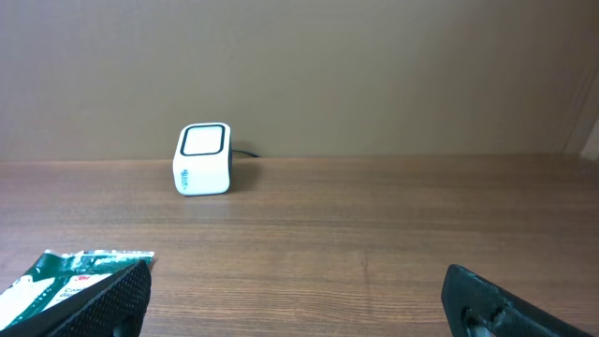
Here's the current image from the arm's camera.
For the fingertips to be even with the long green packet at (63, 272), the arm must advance 194 mm.
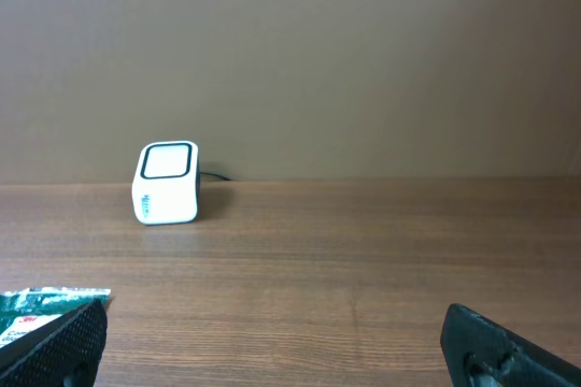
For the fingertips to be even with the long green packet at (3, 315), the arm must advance 192 mm.
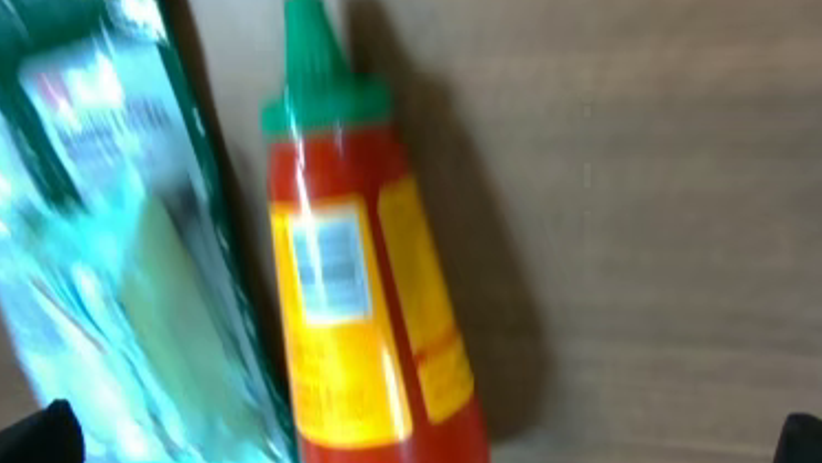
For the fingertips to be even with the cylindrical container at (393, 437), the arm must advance 89 mm.
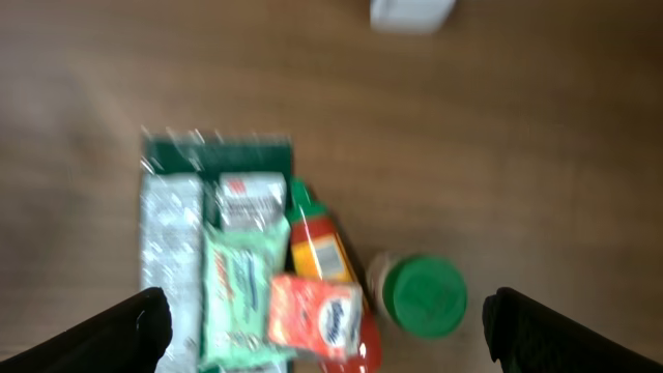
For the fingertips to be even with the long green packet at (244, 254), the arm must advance 156 mm.
